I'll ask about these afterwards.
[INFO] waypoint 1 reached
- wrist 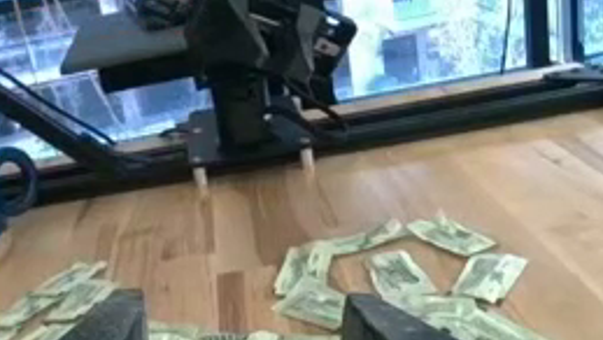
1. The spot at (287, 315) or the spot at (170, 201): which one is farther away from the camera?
the spot at (170, 201)
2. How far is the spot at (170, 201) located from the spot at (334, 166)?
15.9 cm
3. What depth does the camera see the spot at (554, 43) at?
332.4 cm
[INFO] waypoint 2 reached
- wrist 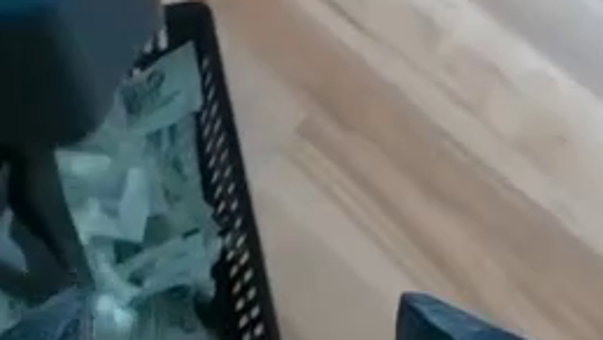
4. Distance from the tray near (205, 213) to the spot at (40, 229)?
9.9 cm
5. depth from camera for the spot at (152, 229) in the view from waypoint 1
65.3 cm
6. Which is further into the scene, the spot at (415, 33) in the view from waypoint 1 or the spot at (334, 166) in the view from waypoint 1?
the spot at (415, 33) in the view from waypoint 1
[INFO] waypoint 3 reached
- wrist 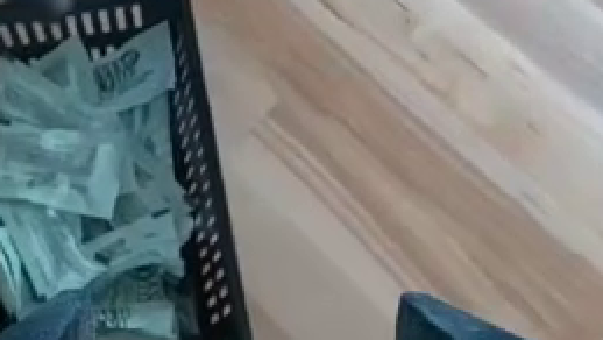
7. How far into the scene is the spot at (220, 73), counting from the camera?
35.2 cm
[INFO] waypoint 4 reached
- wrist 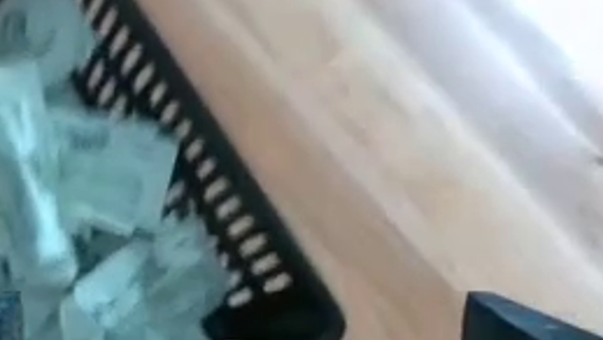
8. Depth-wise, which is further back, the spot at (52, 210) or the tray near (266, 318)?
the tray near (266, 318)
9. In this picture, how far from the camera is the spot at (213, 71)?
28.9 cm
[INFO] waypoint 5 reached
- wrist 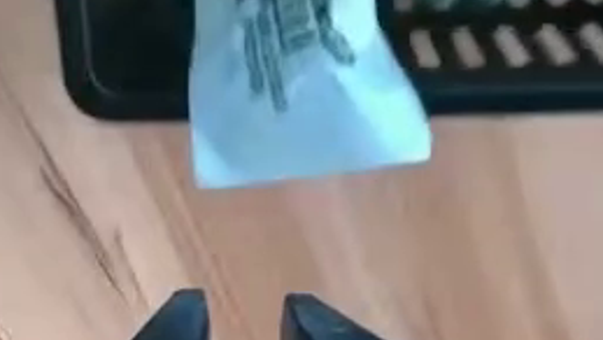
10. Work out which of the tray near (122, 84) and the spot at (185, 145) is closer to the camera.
the tray near (122, 84)
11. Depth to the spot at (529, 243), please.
19.0 cm
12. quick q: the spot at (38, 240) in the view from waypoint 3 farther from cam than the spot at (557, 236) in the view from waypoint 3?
no
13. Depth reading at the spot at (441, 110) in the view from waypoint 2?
36.1 cm
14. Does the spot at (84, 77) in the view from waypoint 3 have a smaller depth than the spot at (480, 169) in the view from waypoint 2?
yes
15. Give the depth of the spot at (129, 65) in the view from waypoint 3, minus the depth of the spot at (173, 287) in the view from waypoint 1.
-22.8 cm
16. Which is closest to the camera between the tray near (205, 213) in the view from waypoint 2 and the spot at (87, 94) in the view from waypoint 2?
the spot at (87, 94) in the view from waypoint 2
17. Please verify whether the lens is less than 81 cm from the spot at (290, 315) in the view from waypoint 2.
yes
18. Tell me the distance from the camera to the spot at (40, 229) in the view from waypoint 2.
20.8 cm
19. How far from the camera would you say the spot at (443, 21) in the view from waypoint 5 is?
13.2 cm
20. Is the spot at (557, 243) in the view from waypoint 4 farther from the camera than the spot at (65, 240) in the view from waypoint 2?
yes
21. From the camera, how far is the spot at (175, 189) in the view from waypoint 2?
29.8 cm
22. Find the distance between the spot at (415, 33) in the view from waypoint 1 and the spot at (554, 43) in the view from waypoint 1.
69.9 cm
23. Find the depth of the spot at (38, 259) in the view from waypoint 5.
18.5 cm
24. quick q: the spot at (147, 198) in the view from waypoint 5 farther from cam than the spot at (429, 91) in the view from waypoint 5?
yes
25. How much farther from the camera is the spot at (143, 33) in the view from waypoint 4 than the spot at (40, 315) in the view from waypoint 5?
3.7 cm
